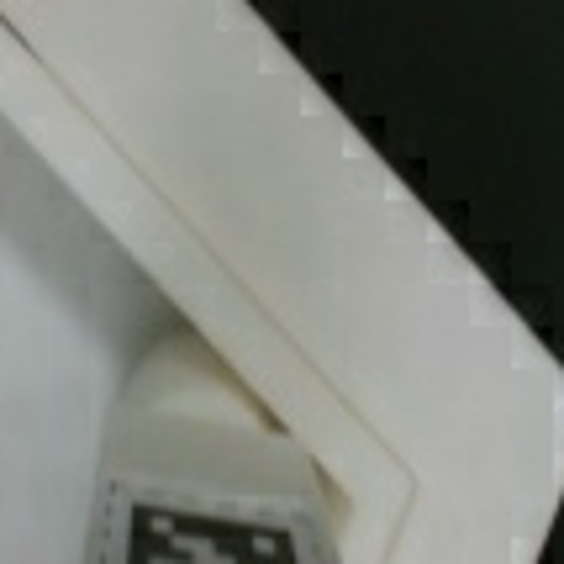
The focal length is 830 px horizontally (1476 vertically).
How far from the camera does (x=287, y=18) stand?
154 millimetres

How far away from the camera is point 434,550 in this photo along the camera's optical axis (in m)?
0.136

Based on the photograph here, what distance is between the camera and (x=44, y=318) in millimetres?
150

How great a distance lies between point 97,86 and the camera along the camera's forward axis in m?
0.122

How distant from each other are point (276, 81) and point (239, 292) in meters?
0.019

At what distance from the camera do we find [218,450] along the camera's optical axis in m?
0.122

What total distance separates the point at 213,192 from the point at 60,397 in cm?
4.5

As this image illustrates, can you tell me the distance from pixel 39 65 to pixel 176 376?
0.036 meters

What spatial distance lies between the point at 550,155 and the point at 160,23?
0.257 ft

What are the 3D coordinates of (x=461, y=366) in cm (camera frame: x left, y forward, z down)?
(-2.8, 13.4, 0.7)

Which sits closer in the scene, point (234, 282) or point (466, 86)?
point (234, 282)

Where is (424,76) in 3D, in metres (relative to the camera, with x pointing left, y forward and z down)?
(-0.026, 0.158, -0.021)

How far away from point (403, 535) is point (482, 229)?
0.140 ft

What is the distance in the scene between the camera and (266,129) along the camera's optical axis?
0.414ft

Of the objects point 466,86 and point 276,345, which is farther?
point 466,86

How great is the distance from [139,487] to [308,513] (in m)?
0.023

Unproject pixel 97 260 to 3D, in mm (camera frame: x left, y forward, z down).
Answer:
(34, 150, -2)

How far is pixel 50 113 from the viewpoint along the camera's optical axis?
122mm

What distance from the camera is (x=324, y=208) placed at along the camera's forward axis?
0.422ft

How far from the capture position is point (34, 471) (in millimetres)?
152
